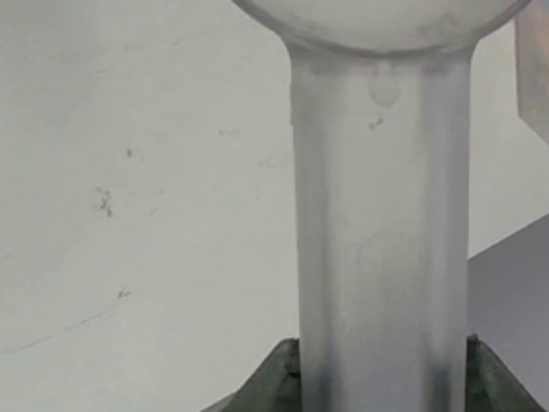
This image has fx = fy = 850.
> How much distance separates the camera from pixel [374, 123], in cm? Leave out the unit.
11.2
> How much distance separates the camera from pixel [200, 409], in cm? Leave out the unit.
49.0
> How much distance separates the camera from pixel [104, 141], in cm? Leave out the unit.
31.5
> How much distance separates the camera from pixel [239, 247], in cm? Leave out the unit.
40.0
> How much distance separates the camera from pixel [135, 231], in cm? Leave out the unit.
35.5
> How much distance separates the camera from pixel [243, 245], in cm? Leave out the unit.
40.2
